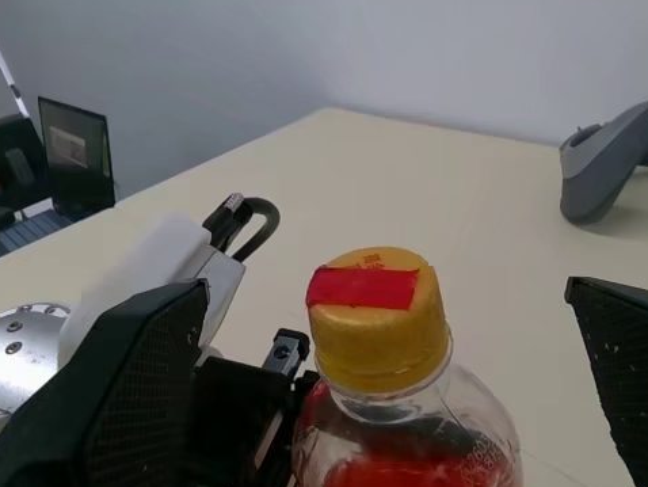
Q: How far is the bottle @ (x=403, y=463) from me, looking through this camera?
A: Around 4.9 in.
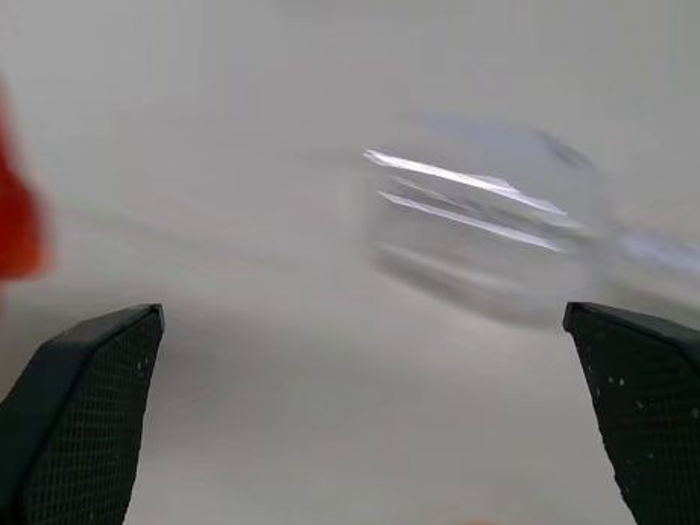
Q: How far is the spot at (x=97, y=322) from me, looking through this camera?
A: Around 3.4 in.
